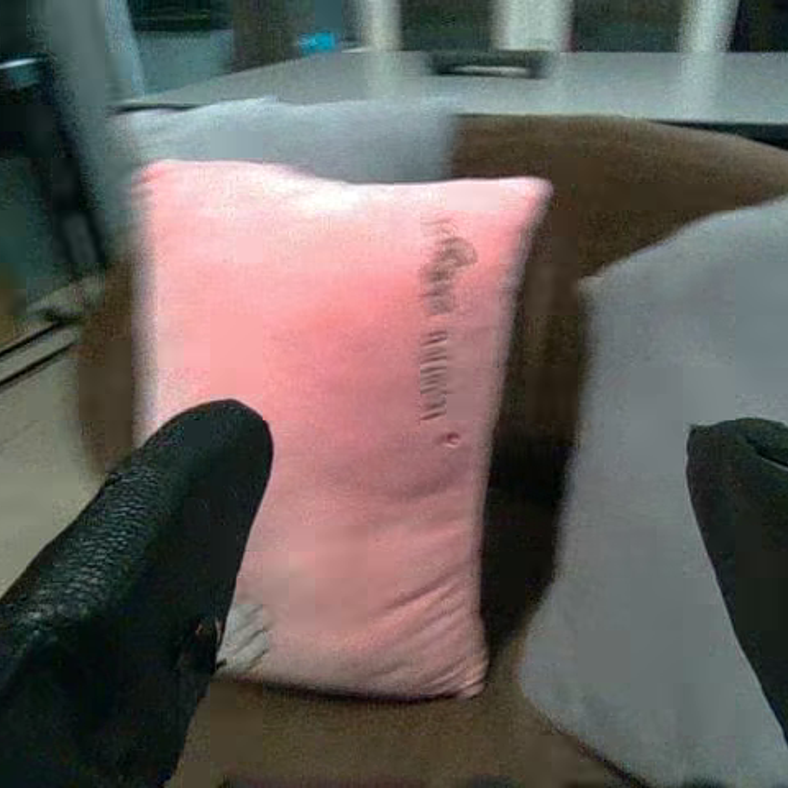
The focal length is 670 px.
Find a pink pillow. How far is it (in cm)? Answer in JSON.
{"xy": [342, 307], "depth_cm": 43.0}
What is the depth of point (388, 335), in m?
0.430
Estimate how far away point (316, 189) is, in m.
0.450
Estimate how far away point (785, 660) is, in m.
0.077
